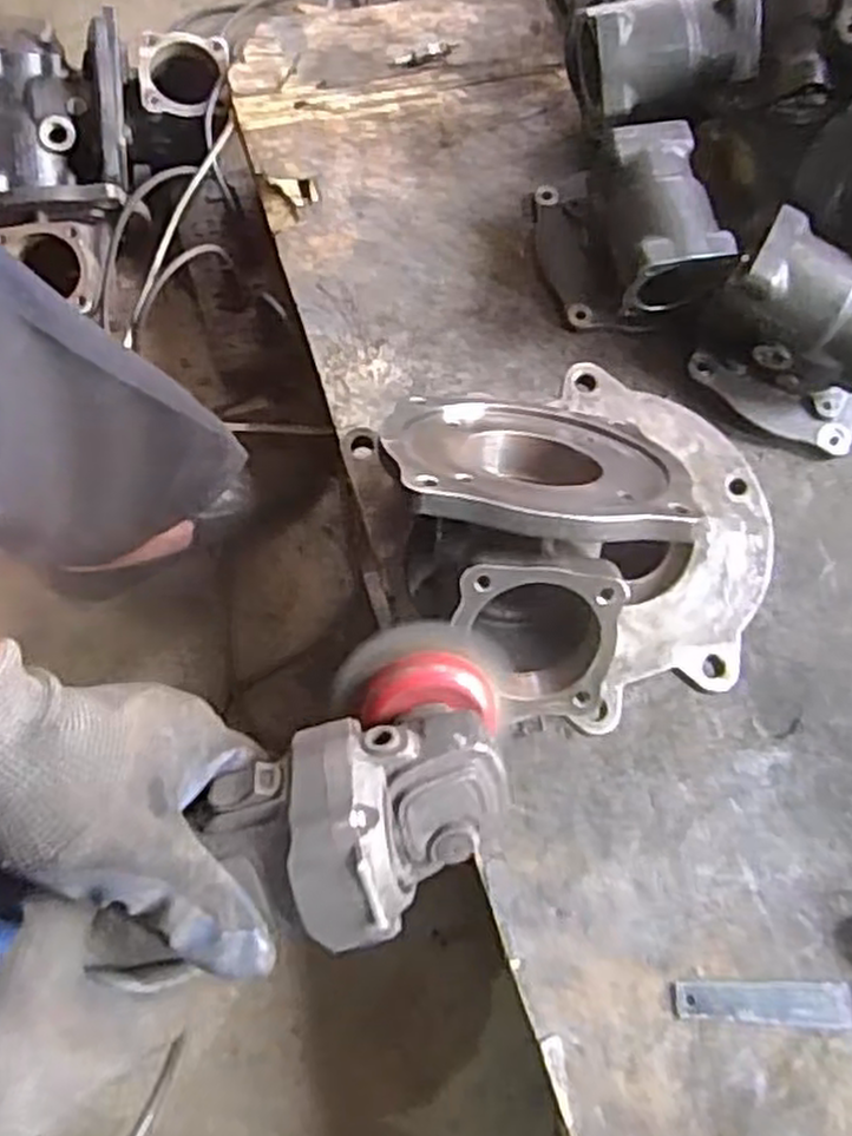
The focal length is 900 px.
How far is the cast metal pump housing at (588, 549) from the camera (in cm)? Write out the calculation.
Edges: (347, 459), (746, 459)
True span: about 20.2 cm
Span in the image = 746 - 347 = 399 px
Distance = focal length * true span / span in the image = 900 * 20.2 / 399 = 45.6 cm
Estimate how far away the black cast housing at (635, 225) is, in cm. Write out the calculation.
Edges: (535, 262), (708, 193)
True span: about 14.5 cm
Span in the image = sqrt((708 - 535)^2 + (262 - 193)^2) = 186 px
Distance = focal length * true span / span in the image = 900 * 14.5 / 186 = 70.2 cm
